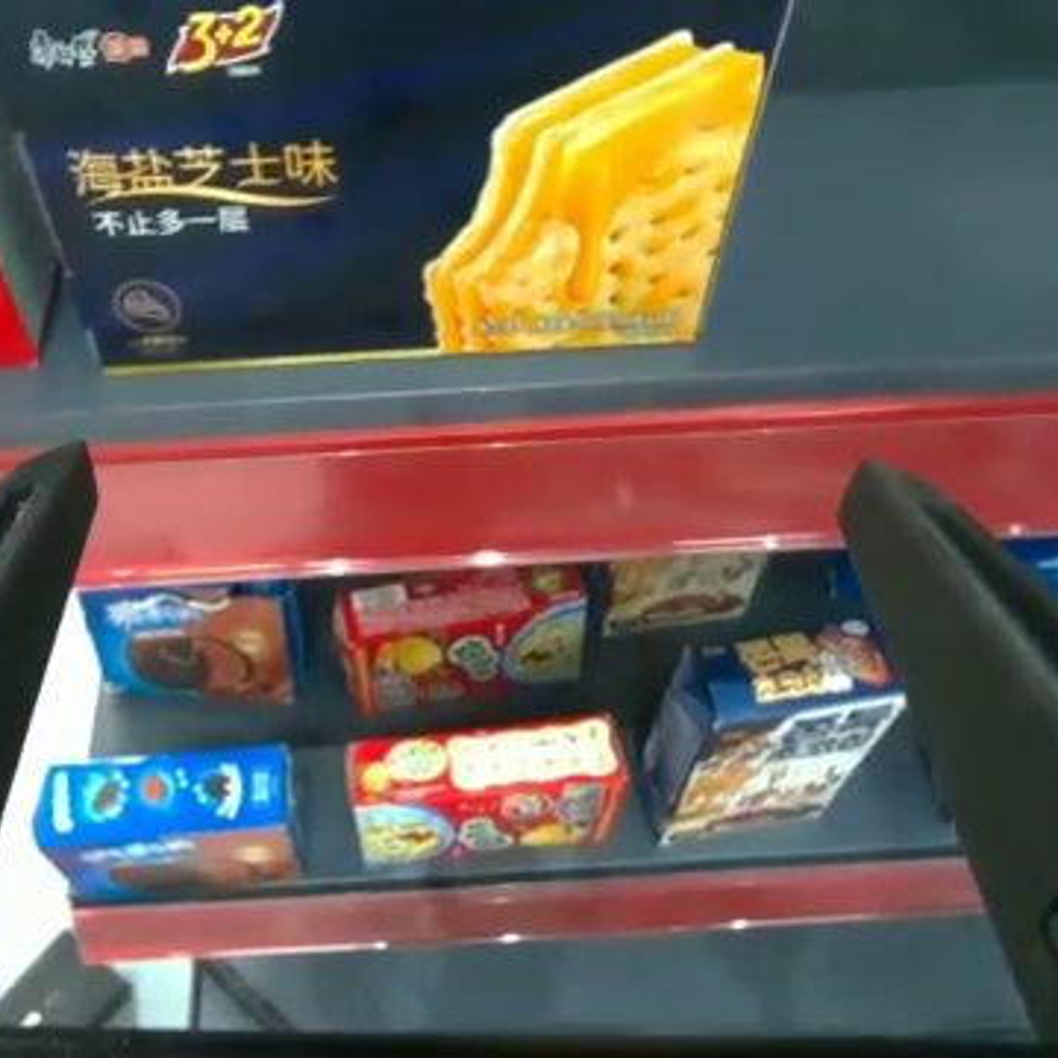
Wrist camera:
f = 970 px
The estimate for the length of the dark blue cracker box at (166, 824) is 12.6 cm.
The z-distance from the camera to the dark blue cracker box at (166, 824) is 46.5 cm.
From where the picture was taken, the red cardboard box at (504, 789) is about 47.2 cm away.
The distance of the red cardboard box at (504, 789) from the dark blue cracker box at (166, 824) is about 16.5 cm.
